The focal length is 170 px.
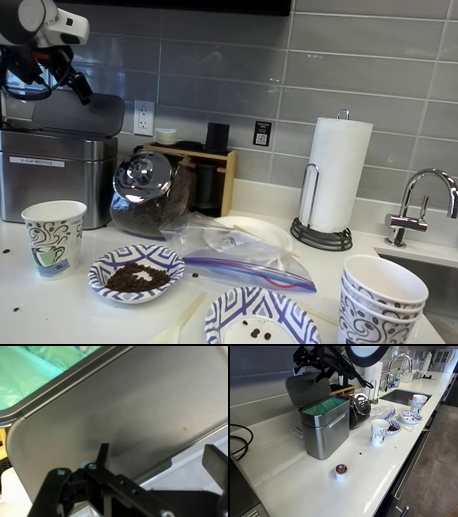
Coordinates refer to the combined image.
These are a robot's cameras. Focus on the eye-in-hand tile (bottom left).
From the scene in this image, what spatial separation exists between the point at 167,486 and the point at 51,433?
0.254 meters

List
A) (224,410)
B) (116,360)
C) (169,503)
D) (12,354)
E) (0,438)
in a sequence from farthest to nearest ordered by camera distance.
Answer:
1. (0,438)
2. (12,354)
3. (116,360)
4. (224,410)
5. (169,503)

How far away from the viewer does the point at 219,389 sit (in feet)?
0.509

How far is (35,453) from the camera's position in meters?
0.187

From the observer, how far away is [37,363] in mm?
201

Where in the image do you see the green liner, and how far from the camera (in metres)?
(10,379), 0.198 metres

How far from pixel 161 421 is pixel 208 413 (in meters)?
0.043

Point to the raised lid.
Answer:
[136, 405]

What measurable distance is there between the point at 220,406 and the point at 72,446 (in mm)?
145

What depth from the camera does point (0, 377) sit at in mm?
198

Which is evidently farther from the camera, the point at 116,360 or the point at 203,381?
the point at 116,360

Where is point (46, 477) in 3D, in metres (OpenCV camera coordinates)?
(-0.039, 0.027, 0.105)

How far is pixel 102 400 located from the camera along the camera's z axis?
0.178m

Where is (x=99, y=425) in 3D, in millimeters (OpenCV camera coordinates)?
(-14, -6, 175)

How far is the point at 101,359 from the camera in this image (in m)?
0.182

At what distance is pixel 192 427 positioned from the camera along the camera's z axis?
15.7 cm

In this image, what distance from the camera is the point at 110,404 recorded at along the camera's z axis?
0.575 ft
